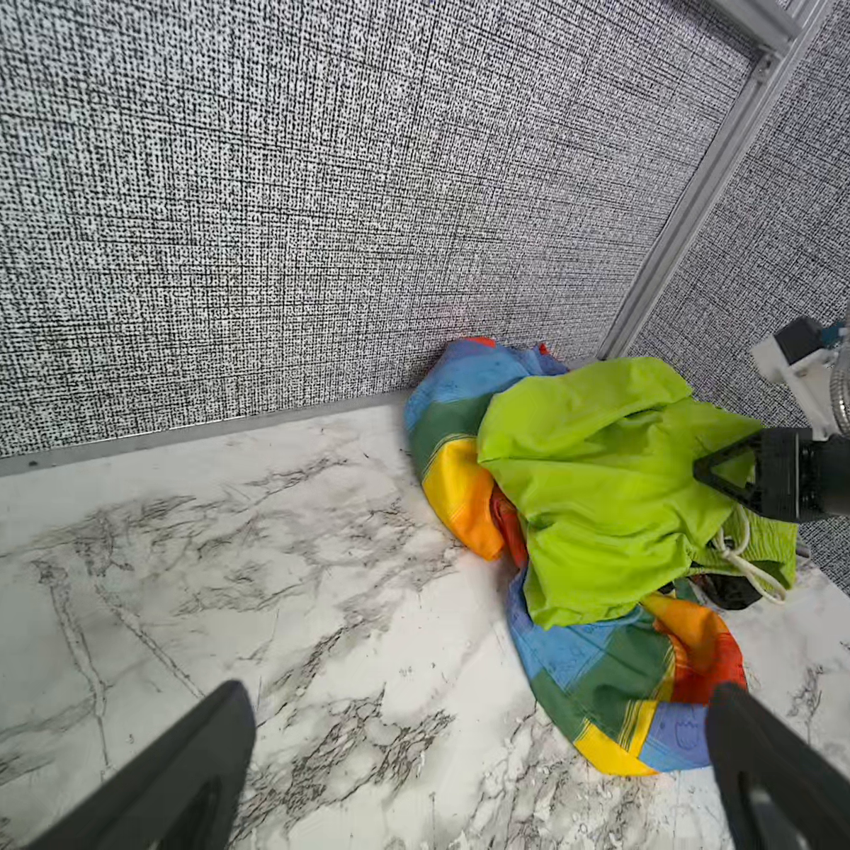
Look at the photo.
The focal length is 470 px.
Which way the white drawstring seen at (x=754, y=574) moves to reach the cloth seen at (x=593, y=440), left or right in the image: left.
Looking at the image, the white drawstring seen at (x=754, y=574) is positioned relative to the cloth seen at (x=593, y=440) in this vertical direction: down.
